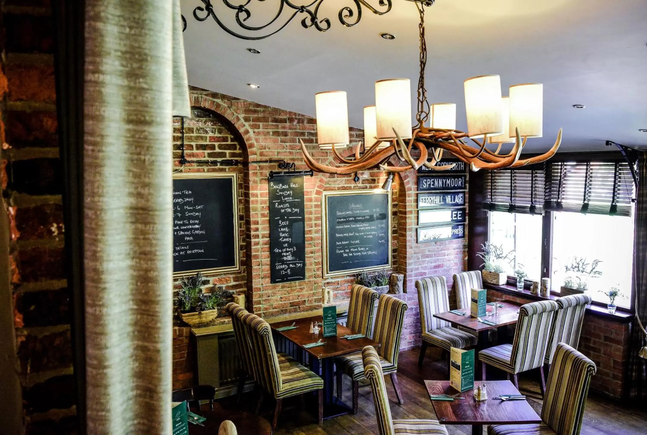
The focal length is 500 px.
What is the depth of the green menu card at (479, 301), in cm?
496.9
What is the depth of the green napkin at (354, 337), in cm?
434.0
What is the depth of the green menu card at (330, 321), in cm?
431.6
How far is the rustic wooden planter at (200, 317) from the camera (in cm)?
451.6
